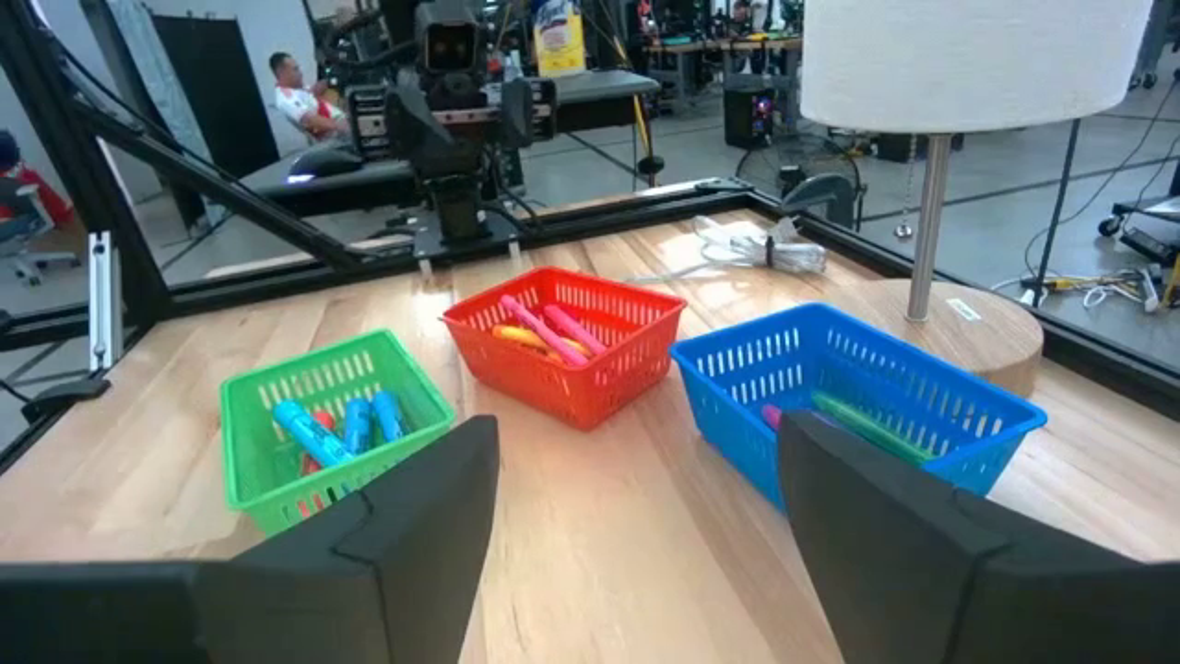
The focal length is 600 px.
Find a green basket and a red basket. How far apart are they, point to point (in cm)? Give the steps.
Green basket: at (365, 366), depth ≈ 42.9 cm
Red basket: at (629, 314), depth ≈ 45.2 cm
Offset across the image ≈ 19.5 cm
Depth offset = 45.2 - 42.9 = 2.3 cm
Total distance = sqrt(offset across the image^2 + depth offset^2) = sqrt(19.5^2 + 2.3^2) = 19.6 cm
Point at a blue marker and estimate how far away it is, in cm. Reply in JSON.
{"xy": [318, 439], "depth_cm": 36.6}
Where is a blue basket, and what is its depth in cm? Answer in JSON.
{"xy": [804, 351], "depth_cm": 38.7}
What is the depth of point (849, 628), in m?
0.082
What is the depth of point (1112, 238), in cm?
270.8
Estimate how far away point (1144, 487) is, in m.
0.291
